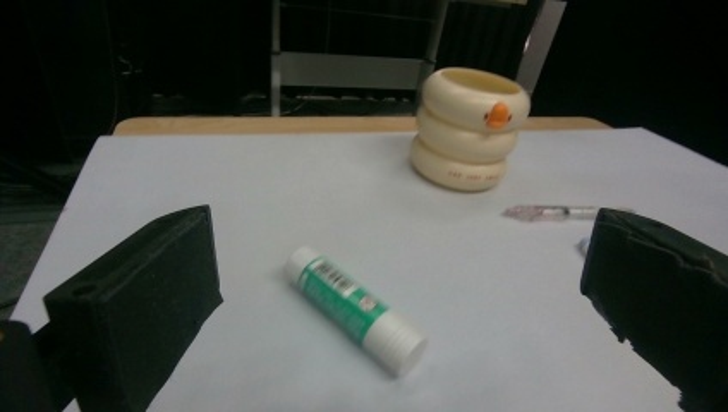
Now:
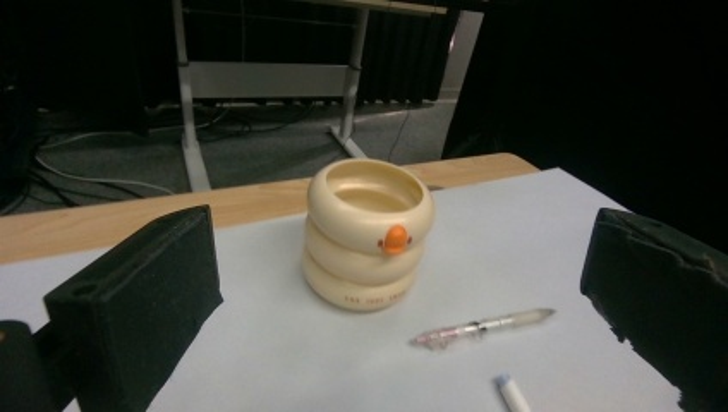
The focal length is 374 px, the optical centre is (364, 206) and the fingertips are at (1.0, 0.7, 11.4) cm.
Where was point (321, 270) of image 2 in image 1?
[429, 151]
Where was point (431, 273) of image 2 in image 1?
[517, 178]
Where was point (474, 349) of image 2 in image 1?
[558, 227]
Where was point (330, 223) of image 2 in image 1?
[443, 104]
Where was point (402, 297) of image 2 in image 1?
[494, 186]
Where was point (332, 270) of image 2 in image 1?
[439, 148]
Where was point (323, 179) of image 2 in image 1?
[438, 75]
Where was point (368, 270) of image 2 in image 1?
[472, 144]
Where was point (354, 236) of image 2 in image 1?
[464, 110]
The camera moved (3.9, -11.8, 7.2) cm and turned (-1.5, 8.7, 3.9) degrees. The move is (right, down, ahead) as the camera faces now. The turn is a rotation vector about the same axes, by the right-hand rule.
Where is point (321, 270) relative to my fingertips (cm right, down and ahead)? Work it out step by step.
Match in image 1: (429, 151)
Lens distortion: small
With the camera's turn undone = (429, 151) rotated by (1.5, -8.7, -3.9) degrees = (368, 139)
Disparity in y = 139 - 270 = -131 px
Pixels from centre = 139 - 206 = -67 px
Depth = (focal length * move down - pixels from centre * move ahead) / disparity = (374 * (-11.8) - (-67) * 7.2) / (-131) = (-4413.2 - (-482.4)) / (-131) = -3930.8 / (-131) = 30.0 cm
Right of the camera = (x - centre x) * depth / focal length = (321 - 364) * 30.0 / 374 = -3.4 cm
Down from the camera = (y - centre y) * depth / focal length = (270 - 206) * 30.0 / 374 = 5.1 cm
Offset = (right, down, depth) - fingertips = (-3.4, 5.1, 30.0) - (1.0, 0.7, 11.4) = (-4.4, 4.4, 18.6) cm
Would closing now pinch that exact spot? no
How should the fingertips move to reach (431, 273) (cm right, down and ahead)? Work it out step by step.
Match in image 1: (517, 178)
Lens distortion: small
With the camera's turn undone = (517, 178) rotated by (1.5, -8.7, -3.9) degrees = (452, 162)
Disparity in y = 162 - 273 = -111 px
Pixels from centre = 162 - 206 = -44 px
Depth = (focal length * move down - pixels from centre * move ahead) / disparity = (374 * (-11.8) - (-44) * 7.2) / (-111) = (-4413.2 - (-316.8)) / (-111) = -4096.4 / (-111) = 36.9 cm
Right of the camera = (x - centre x) * depth / focal length = (431 - 364) * 36.9 / 374 = 6.6 cm
Down from the camera = (y - centre y) * depth / focal length = (273 - 206) * 36.9 / 374 = 6.6 cm
Offset = (right, down, depth) - fingertips = (6.6, 6.6, 36.9) - (1.0, 0.7, 11.4) = (5.6, 5.9, 25.5) cm
Would closing now pinch that exact spot? no
